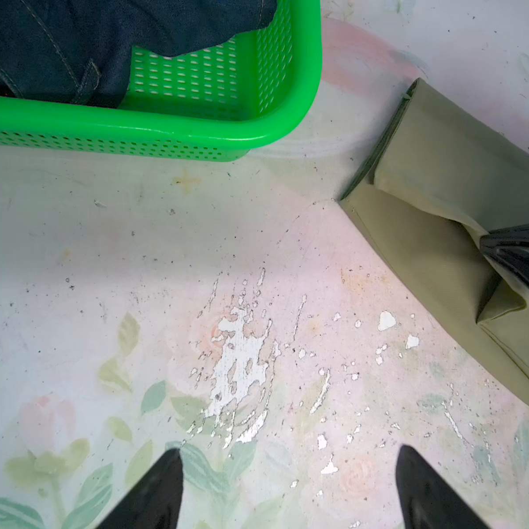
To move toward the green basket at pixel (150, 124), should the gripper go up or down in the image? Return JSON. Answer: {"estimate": "up"}
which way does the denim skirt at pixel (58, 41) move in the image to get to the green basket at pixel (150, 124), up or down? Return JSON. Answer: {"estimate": "down"}
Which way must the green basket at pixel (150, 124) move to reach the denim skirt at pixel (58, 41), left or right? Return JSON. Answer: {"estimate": "left"}
